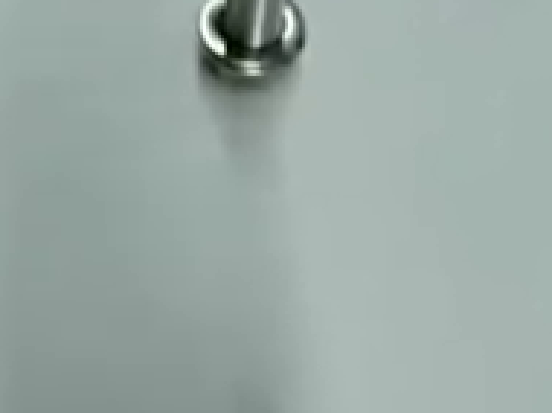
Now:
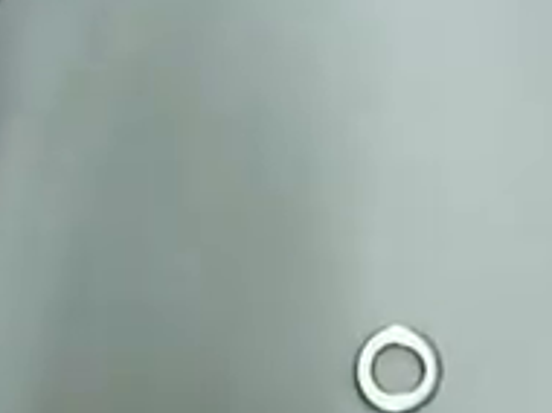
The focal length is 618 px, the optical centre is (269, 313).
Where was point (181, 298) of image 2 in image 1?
out of view
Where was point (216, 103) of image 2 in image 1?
out of view
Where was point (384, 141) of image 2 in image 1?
out of view
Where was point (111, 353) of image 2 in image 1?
out of view
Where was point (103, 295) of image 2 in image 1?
out of view
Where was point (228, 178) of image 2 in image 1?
out of view
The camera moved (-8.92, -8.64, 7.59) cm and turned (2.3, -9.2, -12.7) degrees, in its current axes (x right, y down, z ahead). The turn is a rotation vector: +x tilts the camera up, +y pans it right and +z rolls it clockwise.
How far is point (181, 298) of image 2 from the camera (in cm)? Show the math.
In image 1: out of view, so can't triangulate
Depth ~ 13.8 cm
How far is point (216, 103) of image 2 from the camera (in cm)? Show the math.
In image 1: out of view, so can't triangulate
Depth ~ 14.9 cm
